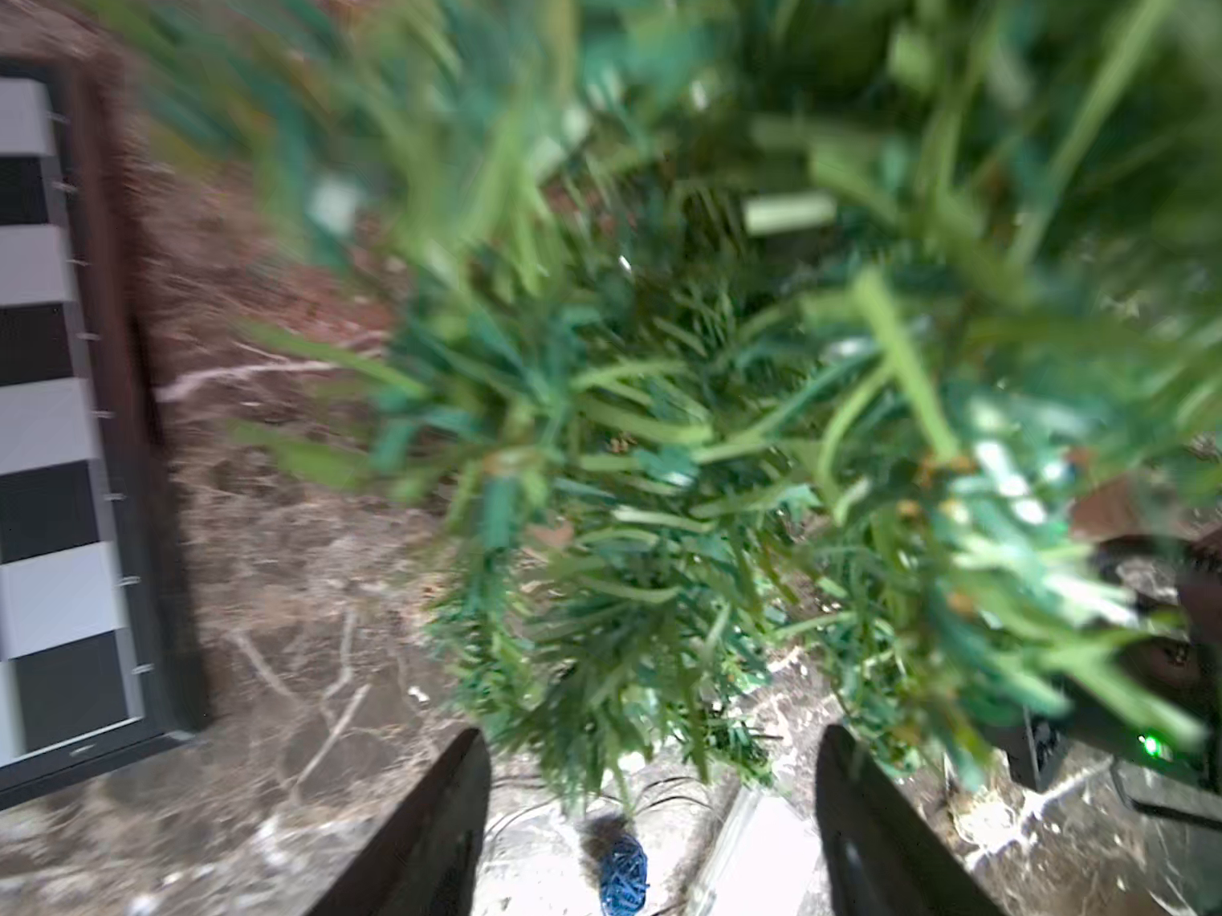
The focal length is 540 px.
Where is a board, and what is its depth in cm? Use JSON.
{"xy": [45, 665], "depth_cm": 19.4}
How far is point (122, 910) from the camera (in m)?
0.208
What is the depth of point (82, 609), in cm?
20.1
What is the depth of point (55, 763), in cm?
19.1
